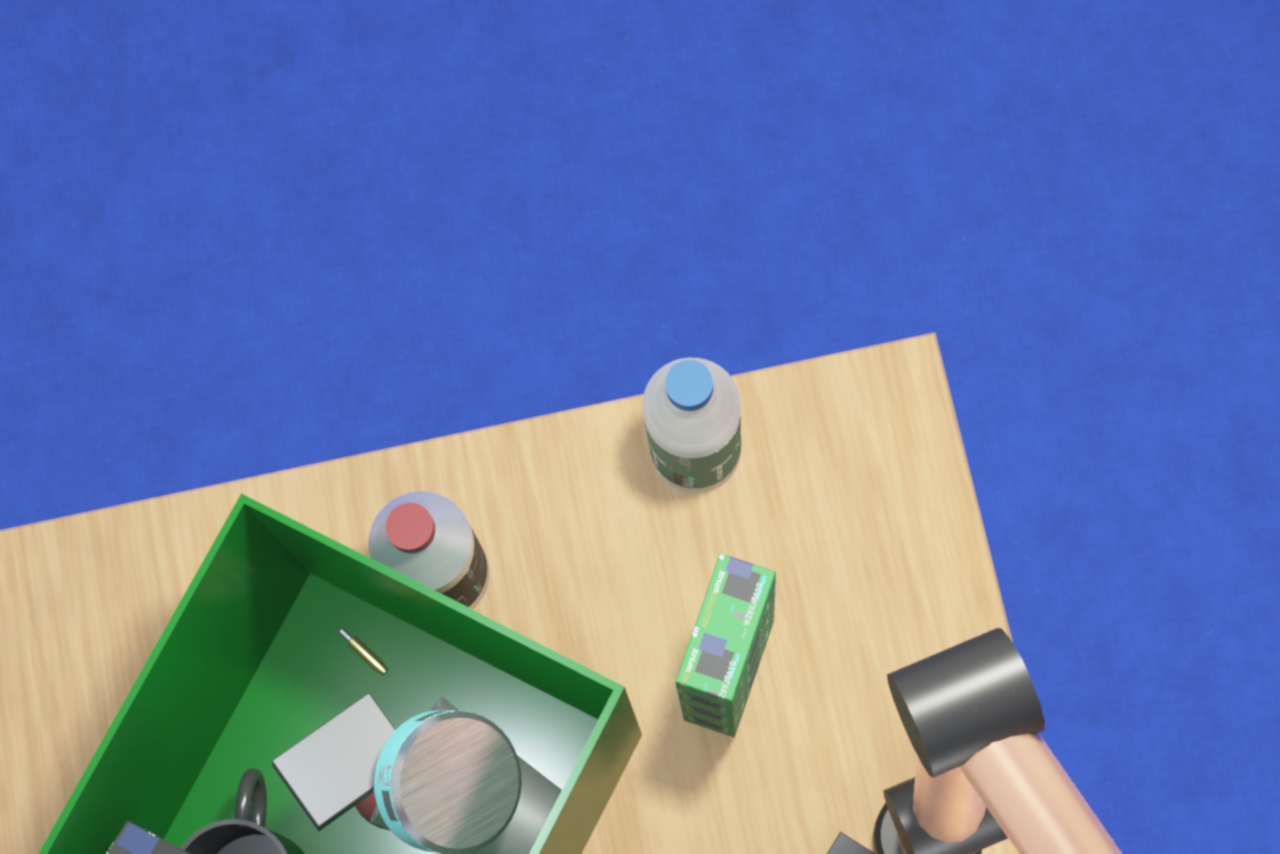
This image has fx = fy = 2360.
How far from the camera would you say the point at <1238, 255> is? Measure in metres. 2.50
From the camera, how far is the bottle located at <431, 546>? Measure in metres. 1.49
What's the distance from my viewpoint to the box located at <727, 645>? Measure in metres. 1.43
Quick one: depth of the point at <846, 170>? Measure in metres. 2.55
Please give distance of the bottle located at <431, 546> from the box located at <727, 645>. Measure in metres. 0.20
depth check: the point at <1085, 315> vs the point at <41, 812>, which is farther point at <1085, 315>
